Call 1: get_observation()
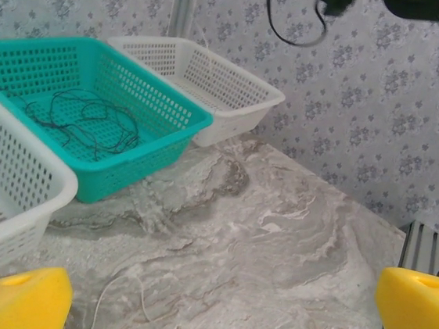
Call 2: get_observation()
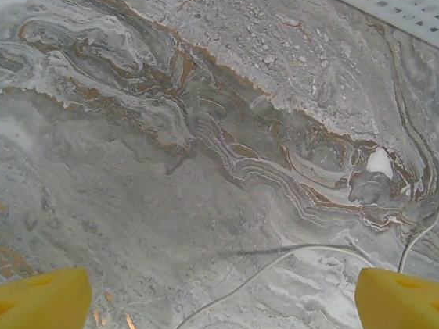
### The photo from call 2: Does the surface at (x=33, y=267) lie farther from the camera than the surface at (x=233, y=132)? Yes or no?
no

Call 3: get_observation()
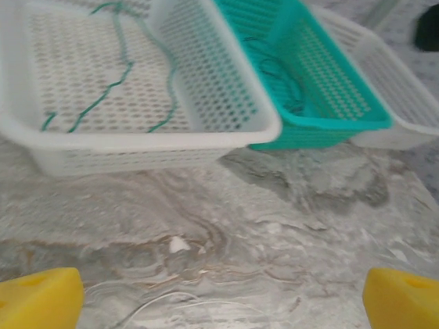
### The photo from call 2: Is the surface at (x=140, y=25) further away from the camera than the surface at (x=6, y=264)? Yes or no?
yes

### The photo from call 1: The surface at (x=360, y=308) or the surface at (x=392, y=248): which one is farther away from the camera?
the surface at (x=392, y=248)

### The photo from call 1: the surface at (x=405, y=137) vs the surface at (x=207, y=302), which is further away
the surface at (x=405, y=137)

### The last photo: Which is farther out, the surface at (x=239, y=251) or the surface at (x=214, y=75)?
the surface at (x=214, y=75)

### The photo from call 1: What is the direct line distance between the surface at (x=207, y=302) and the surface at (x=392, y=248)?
38.0 centimetres

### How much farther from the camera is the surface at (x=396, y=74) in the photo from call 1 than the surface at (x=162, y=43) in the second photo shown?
43.3 centimetres

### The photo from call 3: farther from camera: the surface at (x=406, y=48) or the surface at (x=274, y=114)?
the surface at (x=406, y=48)

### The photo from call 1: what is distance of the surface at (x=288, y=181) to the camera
62.5 centimetres

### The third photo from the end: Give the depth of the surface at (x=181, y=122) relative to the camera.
55.1 centimetres

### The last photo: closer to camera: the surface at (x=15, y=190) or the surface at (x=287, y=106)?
the surface at (x=15, y=190)

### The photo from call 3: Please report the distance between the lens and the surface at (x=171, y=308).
27.7 centimetres

